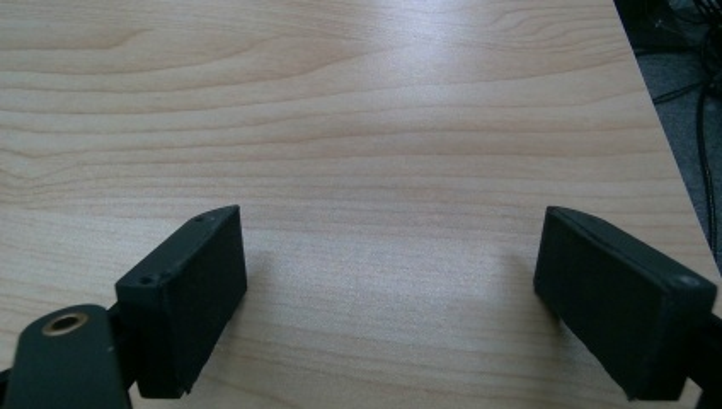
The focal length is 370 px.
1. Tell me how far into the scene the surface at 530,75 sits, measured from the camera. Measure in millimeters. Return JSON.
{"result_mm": 142}
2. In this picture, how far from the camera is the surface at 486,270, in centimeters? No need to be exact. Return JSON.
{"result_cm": 11}
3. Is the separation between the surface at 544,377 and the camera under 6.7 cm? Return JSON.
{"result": false}
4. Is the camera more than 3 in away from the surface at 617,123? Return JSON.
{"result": true}
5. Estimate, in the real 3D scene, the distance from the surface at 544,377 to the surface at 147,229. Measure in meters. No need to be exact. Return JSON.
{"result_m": 0.12}
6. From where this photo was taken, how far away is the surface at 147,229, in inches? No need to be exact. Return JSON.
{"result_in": 4}
